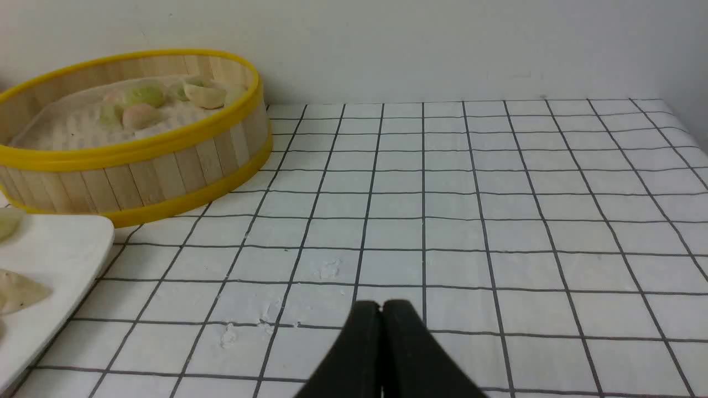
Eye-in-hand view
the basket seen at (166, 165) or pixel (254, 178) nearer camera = The basket seen at (166, 165)
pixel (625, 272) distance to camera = 34 cm
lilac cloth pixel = Not found
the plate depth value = 38 cm
